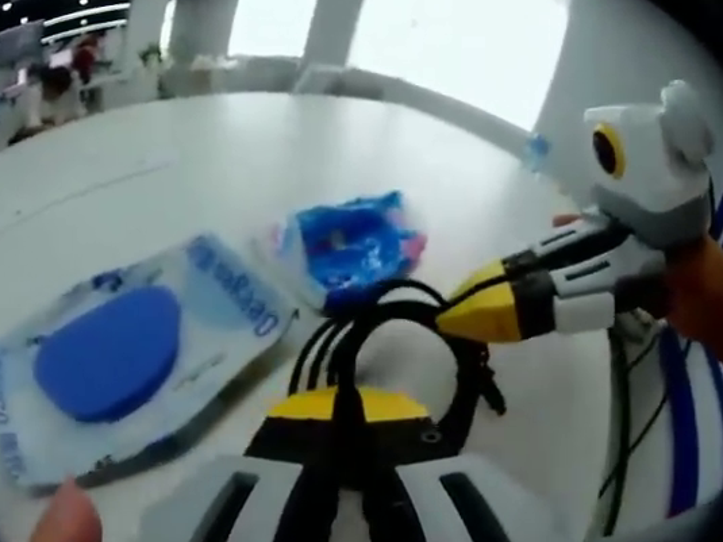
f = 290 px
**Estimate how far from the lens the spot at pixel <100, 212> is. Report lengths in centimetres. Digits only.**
19.6

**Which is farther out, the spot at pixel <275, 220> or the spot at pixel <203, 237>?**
spot at pixel <275, 220>

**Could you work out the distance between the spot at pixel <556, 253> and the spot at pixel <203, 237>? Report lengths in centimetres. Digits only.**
22.6

